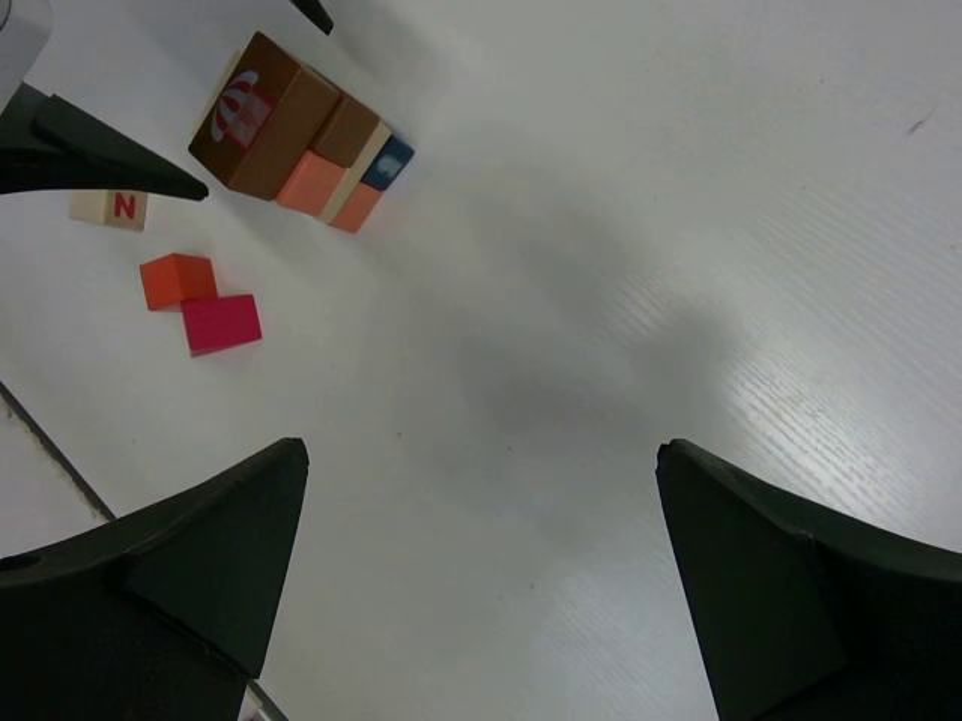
Would the brown block located at (x=272, y=105) need a longer hook than the magenta block located at (x=218, y=323) to pull it in to the camera?
a) yes
b) no
-> b)
Suppose a straight sweep across the picture passes the pale wood block located at (x=117, y=209) and then the brown block located at (x=272, y=105). Does it end on the left or right side?
a) right
b) left
-> a)
To slide the brown block located at (x=272, y=105) horizontally in the image until it touches the pale wood block located at (x=117, y=209), which way does the brown block located at (x=272, y=105) move, left or right?
a) right
b) left
-> b)
If your eyes travel up the frame, which of the pale wood block located at (x=117, y=209) or the magenta block located at (x=218, y=323) is the final one they meet?
a) the magenta block
b) the pale wood block
-> b)
